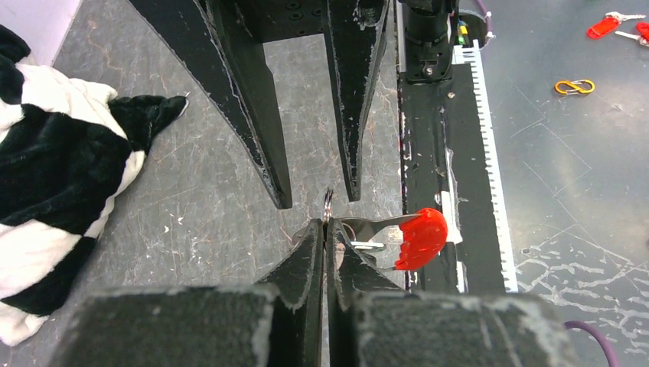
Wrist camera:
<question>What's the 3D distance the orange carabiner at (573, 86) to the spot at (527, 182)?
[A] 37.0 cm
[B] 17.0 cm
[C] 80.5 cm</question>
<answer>B</answer>
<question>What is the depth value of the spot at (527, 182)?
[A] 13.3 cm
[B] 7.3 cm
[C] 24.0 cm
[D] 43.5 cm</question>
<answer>D</answer>
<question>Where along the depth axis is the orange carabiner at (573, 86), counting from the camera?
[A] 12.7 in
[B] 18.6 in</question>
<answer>B</answer>
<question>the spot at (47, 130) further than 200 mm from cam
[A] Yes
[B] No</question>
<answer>A</answer>
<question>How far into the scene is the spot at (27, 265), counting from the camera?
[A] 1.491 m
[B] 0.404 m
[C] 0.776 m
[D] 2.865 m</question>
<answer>B</answer>
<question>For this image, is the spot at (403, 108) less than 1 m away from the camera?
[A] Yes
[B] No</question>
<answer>A</answer>
